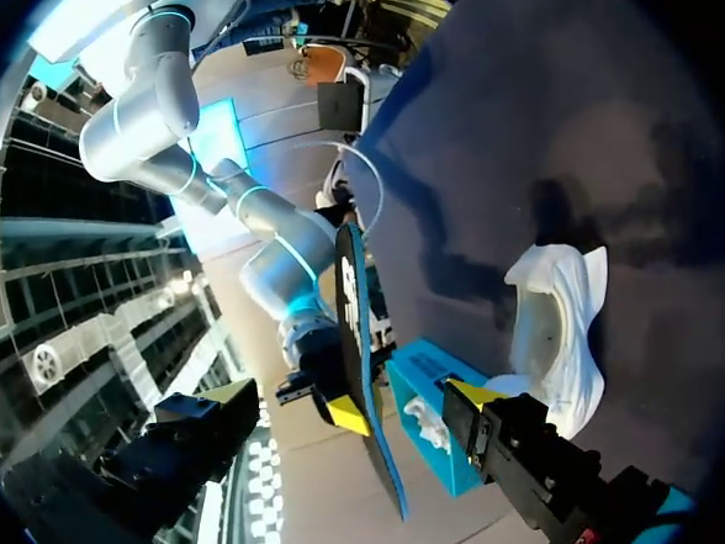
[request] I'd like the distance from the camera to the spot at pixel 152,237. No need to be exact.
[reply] ~194 in
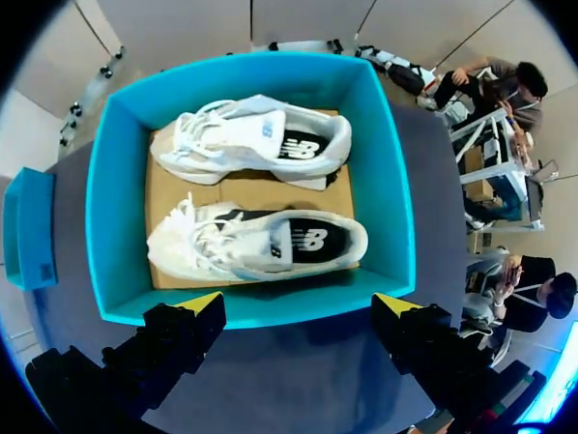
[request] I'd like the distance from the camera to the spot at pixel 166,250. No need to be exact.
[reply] ~9 in
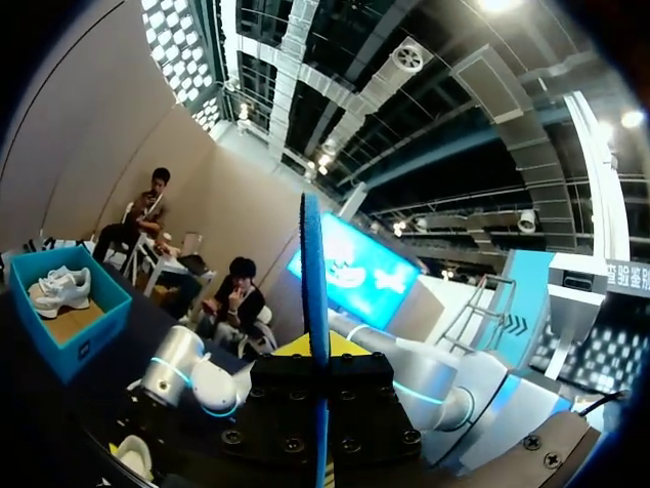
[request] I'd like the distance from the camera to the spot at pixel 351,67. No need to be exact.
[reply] ~127 in
